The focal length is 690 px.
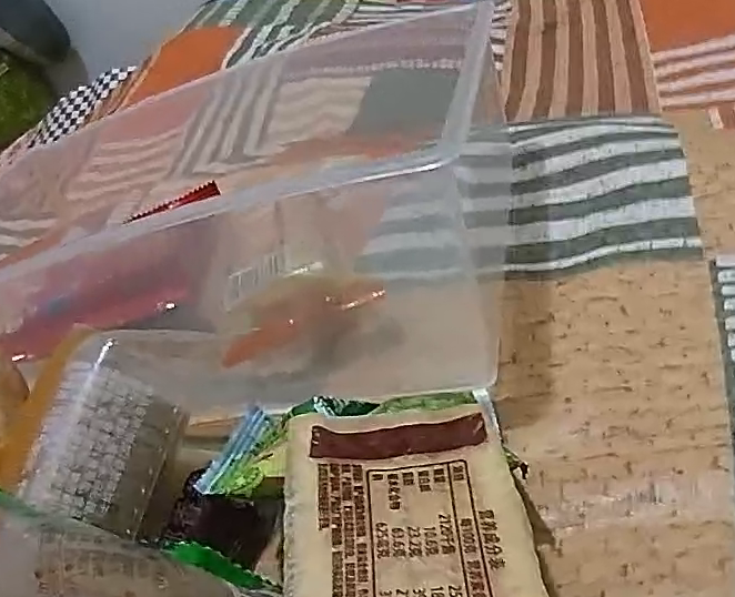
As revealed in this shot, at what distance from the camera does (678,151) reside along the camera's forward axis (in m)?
0.246

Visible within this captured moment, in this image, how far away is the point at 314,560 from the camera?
95mm

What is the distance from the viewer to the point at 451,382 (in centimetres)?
19.0

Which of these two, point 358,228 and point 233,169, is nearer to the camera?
point 358,228

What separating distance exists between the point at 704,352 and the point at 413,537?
113 millimetres

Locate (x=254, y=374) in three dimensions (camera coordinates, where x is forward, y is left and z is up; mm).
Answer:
(200, 33, -22)

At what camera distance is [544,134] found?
0.989 ft

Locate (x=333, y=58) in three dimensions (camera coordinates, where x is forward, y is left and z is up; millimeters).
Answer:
(286, 16, 105)

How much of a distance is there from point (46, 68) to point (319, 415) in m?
1.957

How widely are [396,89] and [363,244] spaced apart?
15.3 cm

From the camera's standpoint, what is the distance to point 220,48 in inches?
28.86

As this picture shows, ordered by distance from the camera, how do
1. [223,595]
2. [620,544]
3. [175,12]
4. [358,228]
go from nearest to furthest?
1. [223,595]
2. [620,544]
3. [358,228]
4. [175,12]

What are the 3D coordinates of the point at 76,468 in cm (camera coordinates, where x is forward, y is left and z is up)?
(13.5, 6.3, -3.3)

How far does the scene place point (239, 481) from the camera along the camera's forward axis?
139mm

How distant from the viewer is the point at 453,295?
169 millimetres

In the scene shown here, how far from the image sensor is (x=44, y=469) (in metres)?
0.134

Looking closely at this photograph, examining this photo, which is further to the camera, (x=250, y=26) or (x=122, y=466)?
(x=250, y=26)

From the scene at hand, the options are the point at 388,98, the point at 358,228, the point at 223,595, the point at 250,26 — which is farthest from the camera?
the point at 250,26

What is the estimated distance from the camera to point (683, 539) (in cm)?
13.1

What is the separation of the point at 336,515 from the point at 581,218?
171mm

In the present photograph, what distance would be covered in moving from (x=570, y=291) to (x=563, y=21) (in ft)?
1.557

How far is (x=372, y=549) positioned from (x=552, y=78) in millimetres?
509

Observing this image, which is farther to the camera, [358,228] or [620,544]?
[358,228]
